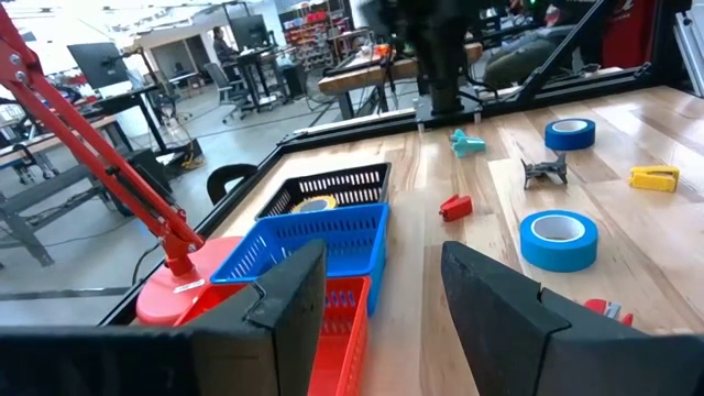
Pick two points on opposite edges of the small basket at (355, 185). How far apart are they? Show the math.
Physical size ≈ 15.5 cm
Edges: (271, 198), (386, 182)
Size in the image = √((386 - 271)² + (198 - 182)²) = 116 px
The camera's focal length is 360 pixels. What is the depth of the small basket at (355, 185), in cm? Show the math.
Depth = focal length · physical size / size in the image = 360 · 15.5 / 116 = 48.1 cm
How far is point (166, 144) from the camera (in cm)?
455.0
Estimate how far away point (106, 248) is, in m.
2.884
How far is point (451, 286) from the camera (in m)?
0.099
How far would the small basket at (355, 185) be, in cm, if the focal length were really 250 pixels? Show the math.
Depth = focal length · physical size / size in the image = 250 · 15.5 / 116 = 33.4 cm
